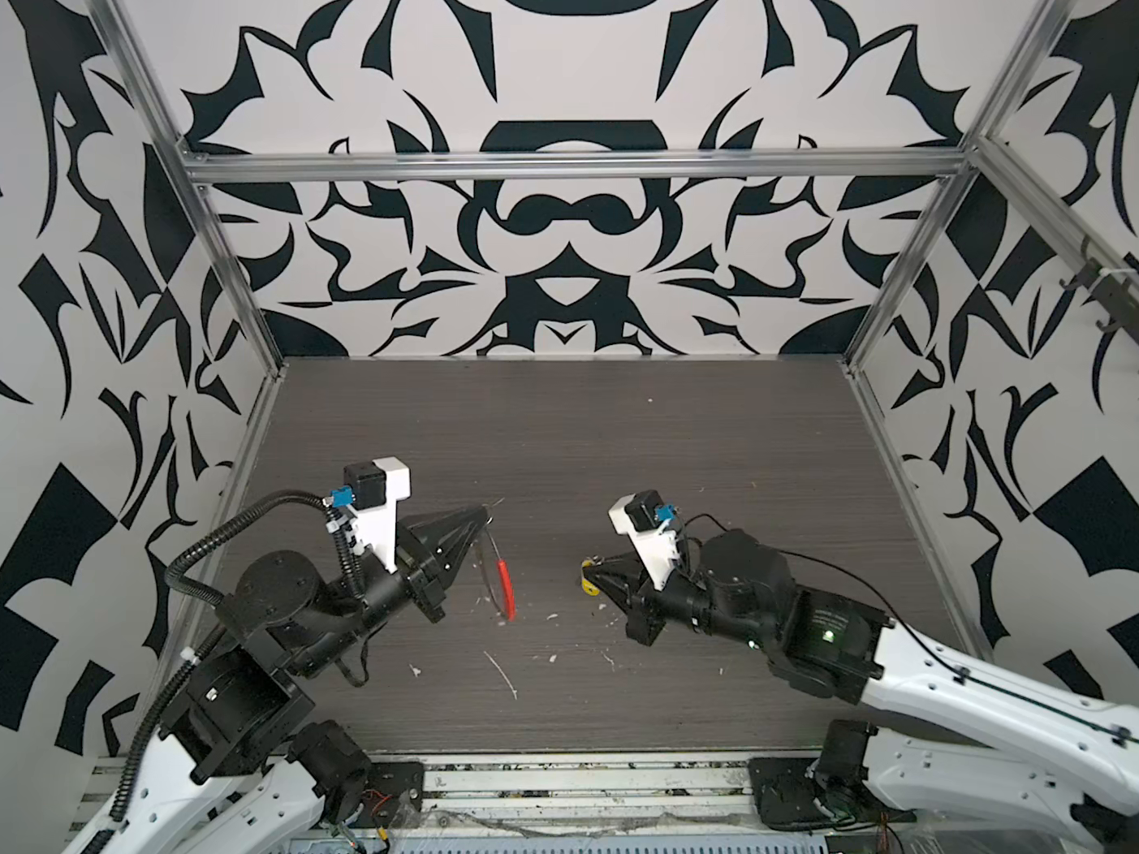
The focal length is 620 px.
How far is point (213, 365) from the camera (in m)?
1.067
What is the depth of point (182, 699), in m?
0.468
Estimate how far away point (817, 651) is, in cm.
51.3
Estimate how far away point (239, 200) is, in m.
1.010
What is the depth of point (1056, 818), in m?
0.491
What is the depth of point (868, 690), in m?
0.504
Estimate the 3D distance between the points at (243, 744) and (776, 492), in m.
0.870
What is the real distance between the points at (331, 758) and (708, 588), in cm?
44.2
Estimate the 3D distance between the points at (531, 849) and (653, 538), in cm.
42.0
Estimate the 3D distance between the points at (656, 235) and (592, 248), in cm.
11.3
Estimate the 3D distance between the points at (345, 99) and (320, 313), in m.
0.423
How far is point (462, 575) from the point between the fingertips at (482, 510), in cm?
6.4
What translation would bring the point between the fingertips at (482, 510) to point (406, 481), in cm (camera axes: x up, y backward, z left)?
3.6, 8.3, 5.6
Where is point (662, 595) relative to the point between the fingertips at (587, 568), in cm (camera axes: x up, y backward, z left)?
-0.6, 8.6, -6.7
